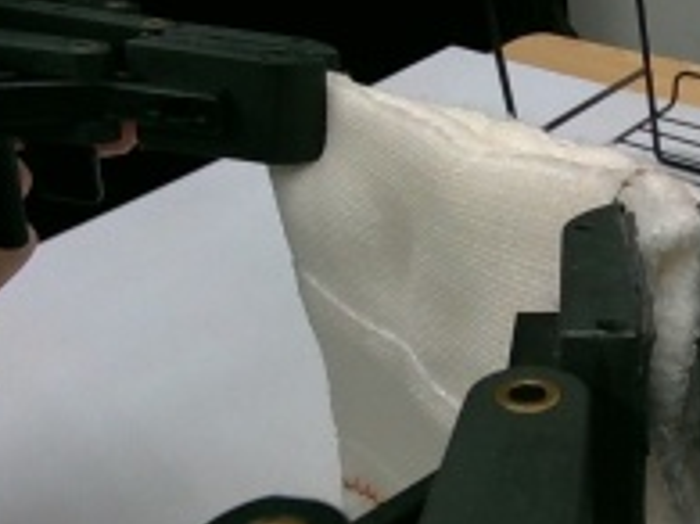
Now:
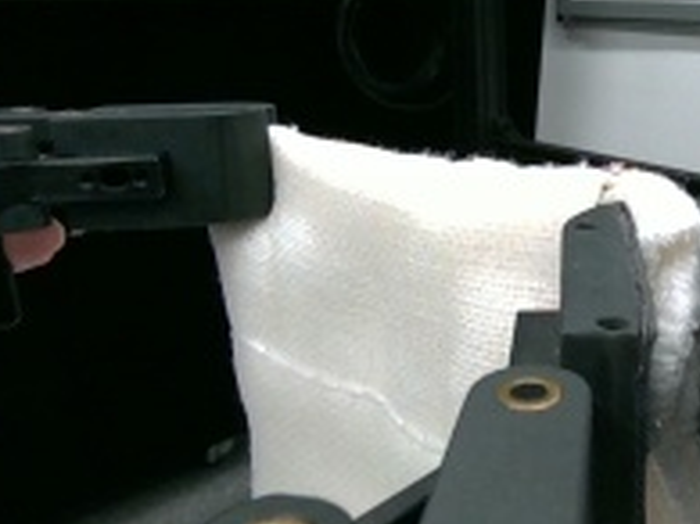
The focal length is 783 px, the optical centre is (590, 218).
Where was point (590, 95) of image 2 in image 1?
out of view
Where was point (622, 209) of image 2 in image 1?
moved
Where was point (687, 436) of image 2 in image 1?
moved
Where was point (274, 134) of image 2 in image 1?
moved
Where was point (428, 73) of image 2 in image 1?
out of view
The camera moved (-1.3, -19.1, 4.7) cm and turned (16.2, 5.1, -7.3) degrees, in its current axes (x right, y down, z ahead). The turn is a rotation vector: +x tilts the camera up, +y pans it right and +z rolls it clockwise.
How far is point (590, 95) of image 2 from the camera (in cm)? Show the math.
Match in image 1: out of view, so can't triangulate
Depth ≈ 172.0 cm
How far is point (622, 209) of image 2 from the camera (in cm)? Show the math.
Match in image 1: it moved, so can't triangulate
Depth ≈ 11.3 cm
